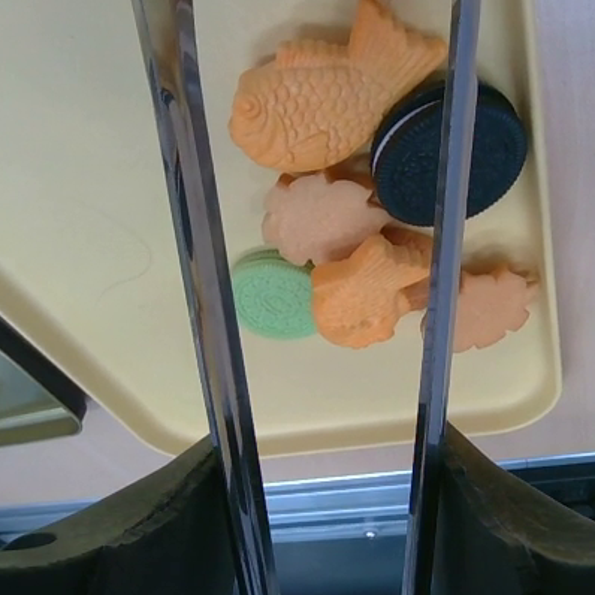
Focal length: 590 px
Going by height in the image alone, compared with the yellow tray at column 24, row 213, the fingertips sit lower.
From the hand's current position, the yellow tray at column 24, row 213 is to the left.
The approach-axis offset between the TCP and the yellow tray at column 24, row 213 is 10 centimeters.
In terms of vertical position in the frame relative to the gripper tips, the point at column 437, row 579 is further down.
